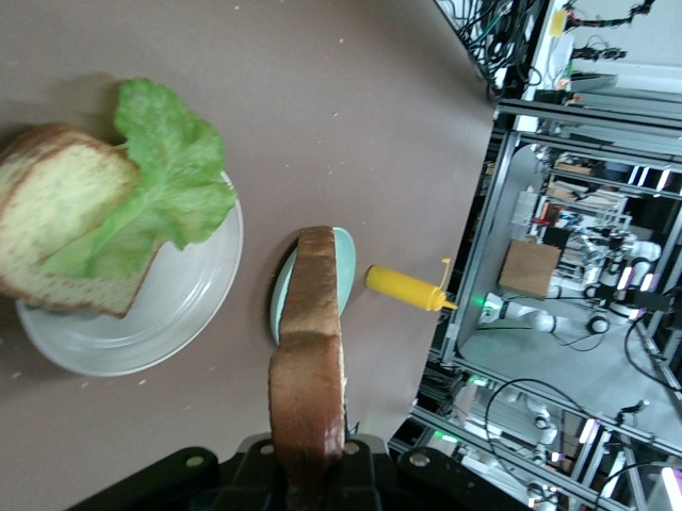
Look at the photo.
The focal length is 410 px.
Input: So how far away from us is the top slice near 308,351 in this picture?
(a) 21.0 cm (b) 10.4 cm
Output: b
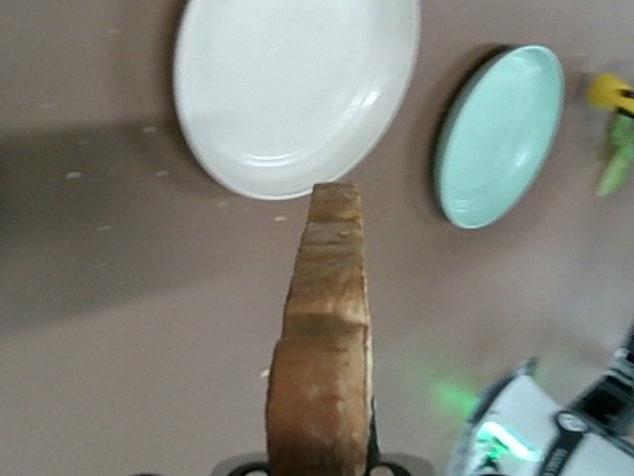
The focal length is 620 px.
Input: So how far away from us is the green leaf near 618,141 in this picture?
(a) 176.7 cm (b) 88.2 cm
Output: b
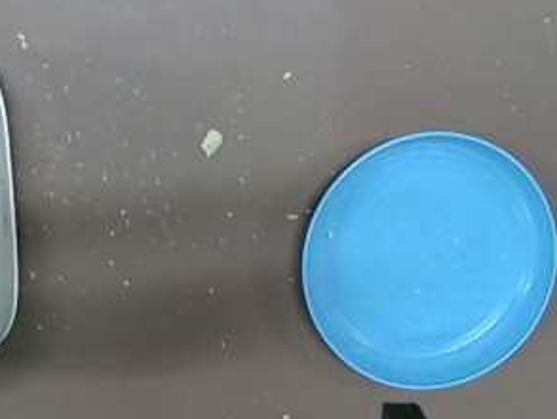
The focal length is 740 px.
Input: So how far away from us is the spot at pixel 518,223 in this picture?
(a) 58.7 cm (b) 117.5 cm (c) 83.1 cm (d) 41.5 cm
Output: a
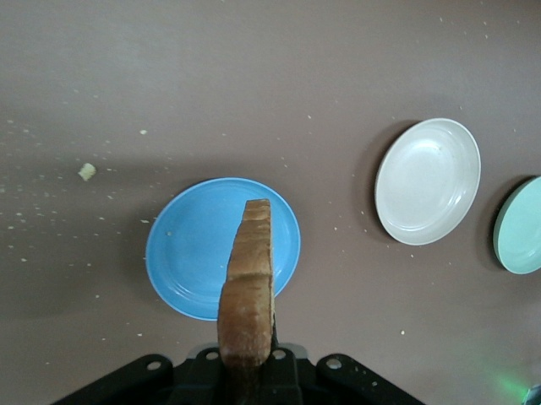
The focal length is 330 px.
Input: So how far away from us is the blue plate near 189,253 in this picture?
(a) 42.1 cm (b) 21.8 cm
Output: a
